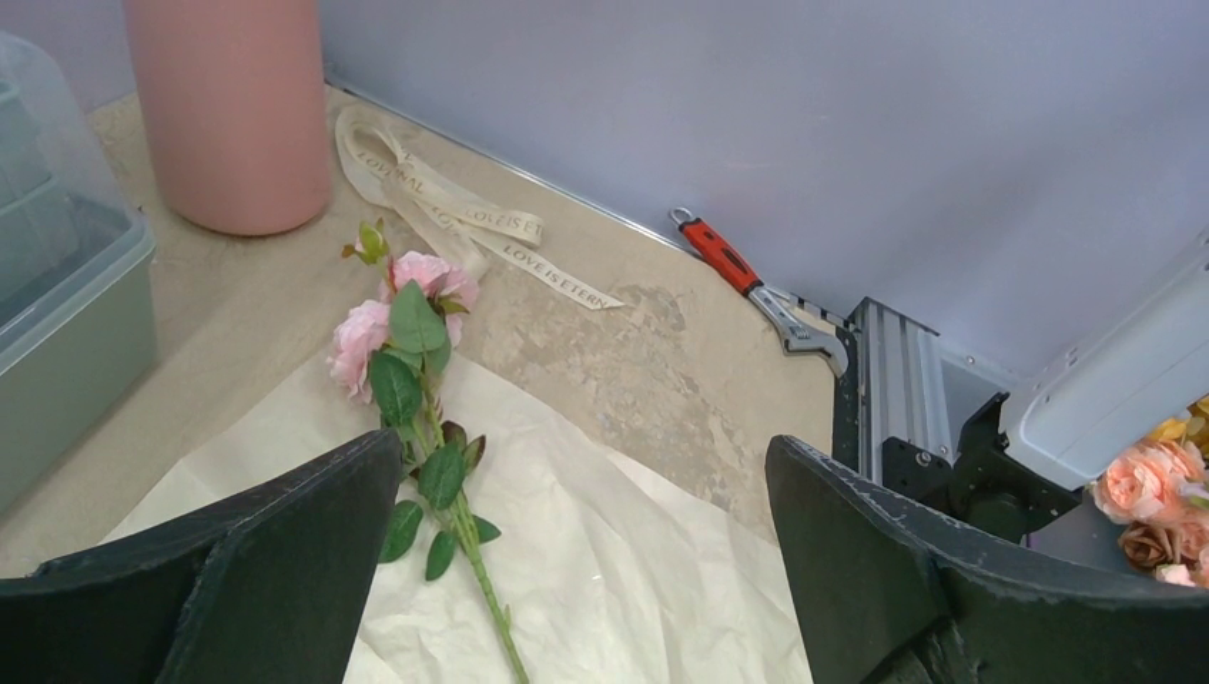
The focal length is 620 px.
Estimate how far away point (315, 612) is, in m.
0.105
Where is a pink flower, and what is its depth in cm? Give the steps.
Position in the image: (362, 334)
Edges: (346, 386), (371, 300)
Apparent span = √((371 - 346)² + (386 - 300)²) = 90 px
True span ≈ 6.0 cm
Depth = focal length × true span / apparent span = 620 × 6.0 / 90 = 41.3 cm
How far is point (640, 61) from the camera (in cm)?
60.4
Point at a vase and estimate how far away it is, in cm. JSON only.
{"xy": [224, 53], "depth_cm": 38.0}
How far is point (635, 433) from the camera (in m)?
0.498
